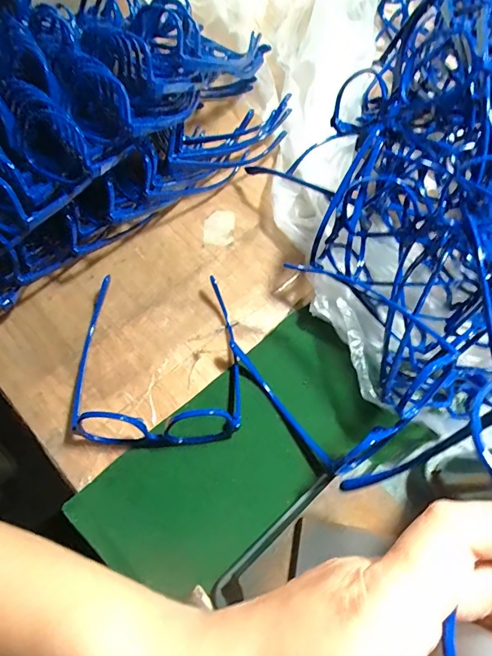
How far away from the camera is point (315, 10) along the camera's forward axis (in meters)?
0.461

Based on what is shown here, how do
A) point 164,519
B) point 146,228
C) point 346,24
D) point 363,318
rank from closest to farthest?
point 164,519, point 363,318, point 146,228, point 346,24

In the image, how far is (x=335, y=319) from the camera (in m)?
0.354

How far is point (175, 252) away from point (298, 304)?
123 mm

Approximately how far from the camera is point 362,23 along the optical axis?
459 millimetres

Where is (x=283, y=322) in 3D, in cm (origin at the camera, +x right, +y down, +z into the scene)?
(3.3, -0.5, 38.1)

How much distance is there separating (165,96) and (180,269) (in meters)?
0.146

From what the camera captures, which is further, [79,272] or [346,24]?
[346,24]

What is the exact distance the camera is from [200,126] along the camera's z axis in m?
0.451

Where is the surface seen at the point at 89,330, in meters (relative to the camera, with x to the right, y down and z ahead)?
(-0.134, 0.002, 0.367)

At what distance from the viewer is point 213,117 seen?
461 mm

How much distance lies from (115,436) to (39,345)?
4.22 inches

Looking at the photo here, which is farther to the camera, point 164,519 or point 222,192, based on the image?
point 222,192

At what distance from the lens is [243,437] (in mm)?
347

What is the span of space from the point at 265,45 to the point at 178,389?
39.1 cm

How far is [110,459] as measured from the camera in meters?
0.335

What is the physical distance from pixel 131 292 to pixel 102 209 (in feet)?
0.241

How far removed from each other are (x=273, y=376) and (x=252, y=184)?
198mm

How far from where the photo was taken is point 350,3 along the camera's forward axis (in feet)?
1.512

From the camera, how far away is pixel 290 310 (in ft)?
1.264

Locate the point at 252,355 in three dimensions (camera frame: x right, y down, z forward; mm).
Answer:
(6, 23, 370)

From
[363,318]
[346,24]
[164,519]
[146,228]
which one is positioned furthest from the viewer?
[346,24]

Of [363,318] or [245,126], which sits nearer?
[363,318]
